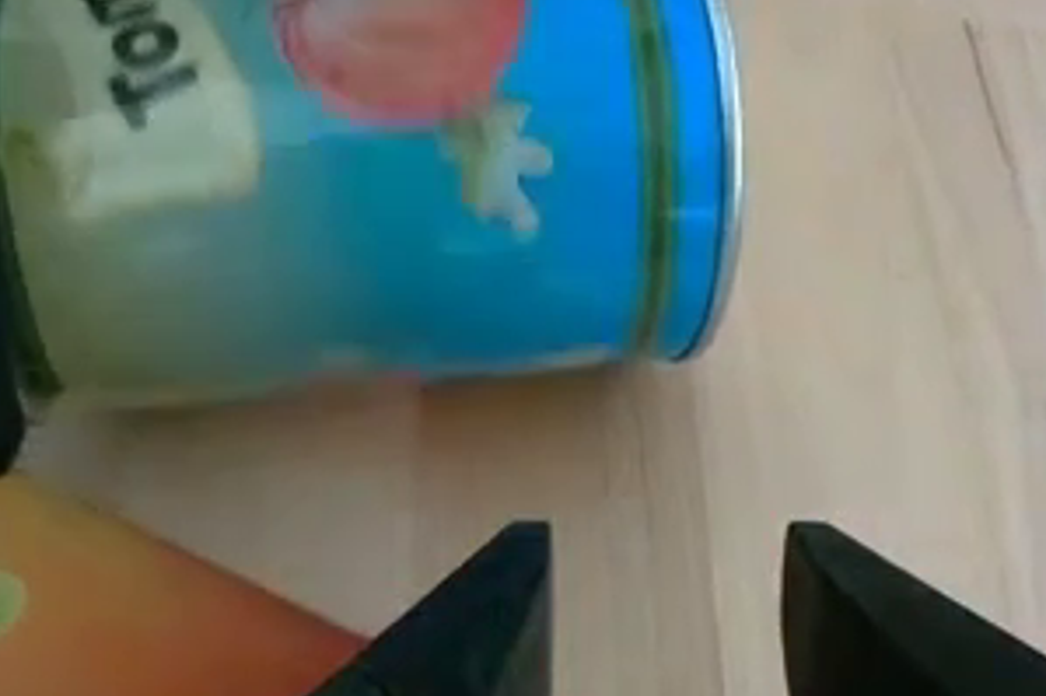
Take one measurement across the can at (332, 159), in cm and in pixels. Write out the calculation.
True size: about 7.7 cm
Edges: (2, 174), (736, 142)
Apparent size = sqrt((736 - 2)^2 + (174 - 142)^2) = 735 px
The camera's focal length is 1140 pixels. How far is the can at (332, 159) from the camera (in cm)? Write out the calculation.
Distance = focal length * true size / apparent size = 1140 * 7.7 / 735 = 11.9 cm
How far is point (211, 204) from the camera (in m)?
0.115
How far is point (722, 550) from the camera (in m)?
0.164
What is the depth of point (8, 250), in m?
0.111
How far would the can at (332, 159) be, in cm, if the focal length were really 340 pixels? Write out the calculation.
Distance = focal length * true size / apparent size = 340 * 7.7 / 735 = 3.6 cm
